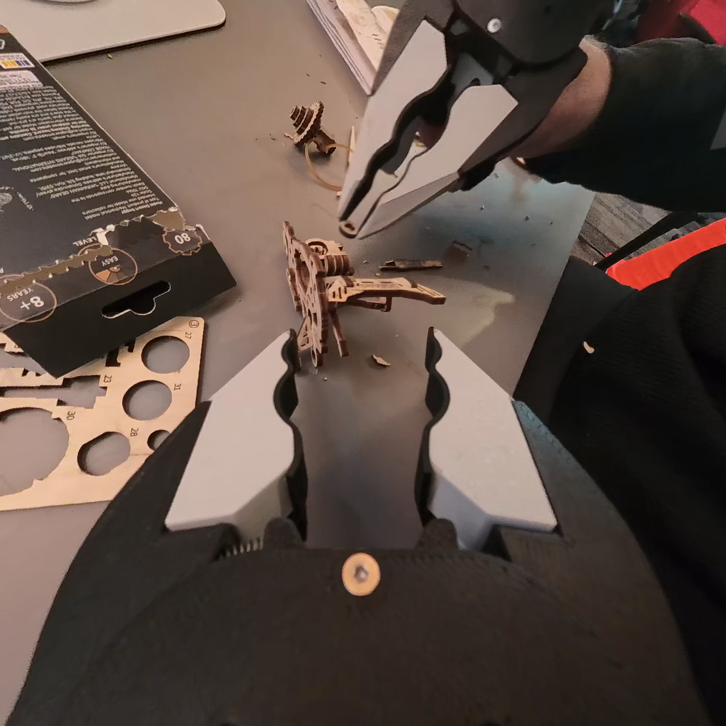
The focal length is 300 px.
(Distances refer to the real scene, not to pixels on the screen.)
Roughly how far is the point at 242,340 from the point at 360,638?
0.158m

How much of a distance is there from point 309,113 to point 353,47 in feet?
0.529

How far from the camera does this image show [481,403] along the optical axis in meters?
0.089

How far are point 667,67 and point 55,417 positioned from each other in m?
0.400

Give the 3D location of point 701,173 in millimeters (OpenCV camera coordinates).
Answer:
(256, -144, 231)

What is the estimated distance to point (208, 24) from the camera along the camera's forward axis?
0.876 ft

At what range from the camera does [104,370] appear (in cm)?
14.5

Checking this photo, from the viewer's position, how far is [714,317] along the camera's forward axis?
159 mm

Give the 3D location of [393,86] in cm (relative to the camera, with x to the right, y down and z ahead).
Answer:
(1.6, -14.8, 16.3)

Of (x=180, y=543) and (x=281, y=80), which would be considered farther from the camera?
(x=281, y=80)

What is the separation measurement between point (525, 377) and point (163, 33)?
1.305ft

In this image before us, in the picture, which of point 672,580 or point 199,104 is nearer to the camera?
point 672,580

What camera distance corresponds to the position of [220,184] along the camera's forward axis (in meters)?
0.211

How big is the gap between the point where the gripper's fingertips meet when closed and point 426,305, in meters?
0.094

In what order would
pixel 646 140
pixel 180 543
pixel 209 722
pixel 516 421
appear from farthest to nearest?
pixel 646 140 > pixel 516 421 > pixel 180 543 > pixel 209 722

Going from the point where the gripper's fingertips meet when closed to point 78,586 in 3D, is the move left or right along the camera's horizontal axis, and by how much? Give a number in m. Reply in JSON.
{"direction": "left", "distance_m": 0.048}

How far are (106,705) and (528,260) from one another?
341mm

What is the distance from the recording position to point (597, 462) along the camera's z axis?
188 millimetres

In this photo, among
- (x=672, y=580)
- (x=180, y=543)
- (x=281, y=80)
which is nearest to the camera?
(x=180, y=543)

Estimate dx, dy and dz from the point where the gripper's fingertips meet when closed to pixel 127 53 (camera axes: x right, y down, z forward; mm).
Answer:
(-178, -218, 78)

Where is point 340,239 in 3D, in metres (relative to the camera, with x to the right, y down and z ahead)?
(-0.017, -0.092, 0.227)

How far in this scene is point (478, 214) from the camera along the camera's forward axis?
0.952 feet

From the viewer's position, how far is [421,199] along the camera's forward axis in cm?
17.3

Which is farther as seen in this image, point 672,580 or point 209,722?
point 672,580

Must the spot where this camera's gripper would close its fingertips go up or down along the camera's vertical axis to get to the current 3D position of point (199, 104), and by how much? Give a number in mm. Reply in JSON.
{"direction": "up", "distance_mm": 182}

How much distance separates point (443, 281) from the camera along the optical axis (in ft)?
0.795

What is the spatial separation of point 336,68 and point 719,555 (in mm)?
462
